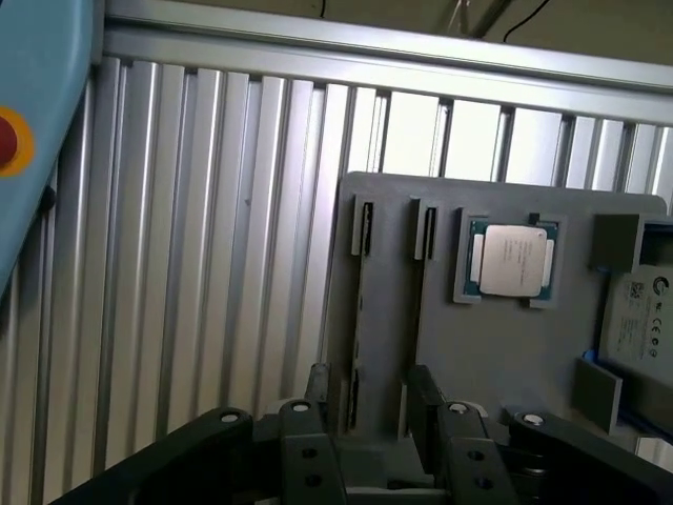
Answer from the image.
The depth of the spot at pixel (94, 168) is twenty-six centimetres.
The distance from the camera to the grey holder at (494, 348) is twenty-six centimetres.
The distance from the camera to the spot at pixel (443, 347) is twenty-six centimetres.
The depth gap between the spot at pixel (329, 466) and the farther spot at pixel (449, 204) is eighteen centimetres.
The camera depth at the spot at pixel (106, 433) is twenty-seven centimetres.
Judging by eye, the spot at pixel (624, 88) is twenty-six centimetres from the camera.
